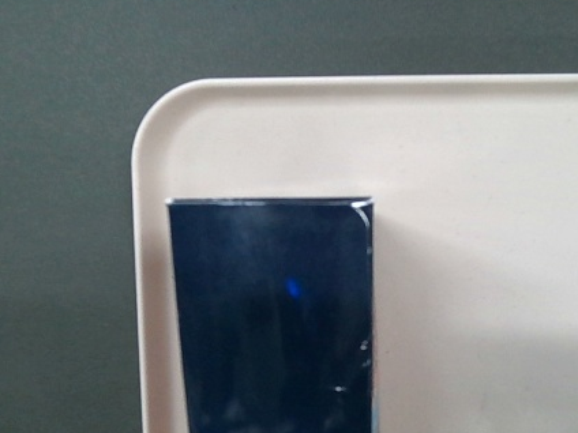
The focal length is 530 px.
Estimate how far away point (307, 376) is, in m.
0.166
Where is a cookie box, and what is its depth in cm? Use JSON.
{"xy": [273, 372], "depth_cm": 16.6}
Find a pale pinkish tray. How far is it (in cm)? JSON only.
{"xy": [558, 277], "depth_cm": 21.3}
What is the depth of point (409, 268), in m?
0.212
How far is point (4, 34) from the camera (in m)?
0.211
